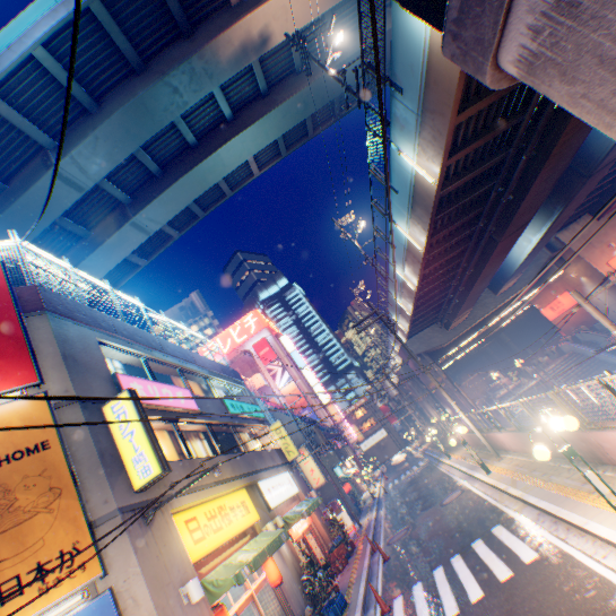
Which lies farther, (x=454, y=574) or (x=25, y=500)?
(x=454, y=574)

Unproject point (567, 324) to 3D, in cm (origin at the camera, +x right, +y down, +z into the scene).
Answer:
(2840, 190, 4047)

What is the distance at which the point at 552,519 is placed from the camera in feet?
31.0

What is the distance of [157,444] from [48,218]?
17311mm

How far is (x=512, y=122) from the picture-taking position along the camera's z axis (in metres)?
12.1

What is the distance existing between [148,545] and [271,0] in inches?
913

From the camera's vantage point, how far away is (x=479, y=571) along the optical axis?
945 cm

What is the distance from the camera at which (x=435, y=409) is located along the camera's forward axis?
44922mm

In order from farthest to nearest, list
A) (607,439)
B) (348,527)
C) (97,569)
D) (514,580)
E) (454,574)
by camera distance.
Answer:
(348,527) > (454,574) > (607,439) > (514,580) > (97,569)

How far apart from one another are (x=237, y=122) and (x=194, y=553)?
913 inches

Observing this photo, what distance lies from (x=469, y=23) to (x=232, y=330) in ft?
193

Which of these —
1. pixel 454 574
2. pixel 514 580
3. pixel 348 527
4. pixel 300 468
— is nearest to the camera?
pixel 514 580

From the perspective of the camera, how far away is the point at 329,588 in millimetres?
16044

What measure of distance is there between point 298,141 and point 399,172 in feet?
55.2

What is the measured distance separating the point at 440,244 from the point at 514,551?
1333cm

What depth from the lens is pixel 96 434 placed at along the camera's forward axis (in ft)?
29.1

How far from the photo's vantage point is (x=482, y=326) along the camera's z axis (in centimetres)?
3431

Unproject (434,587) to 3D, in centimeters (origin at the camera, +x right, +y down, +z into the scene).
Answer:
(357, 791, 1026)

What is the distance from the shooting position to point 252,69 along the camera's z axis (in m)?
22.0

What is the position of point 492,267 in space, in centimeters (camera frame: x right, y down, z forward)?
(1110, -243, 2224)

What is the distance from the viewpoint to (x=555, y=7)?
18.3 ft

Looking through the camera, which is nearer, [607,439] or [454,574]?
[607,439]

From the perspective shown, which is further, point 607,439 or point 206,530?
point 206,530
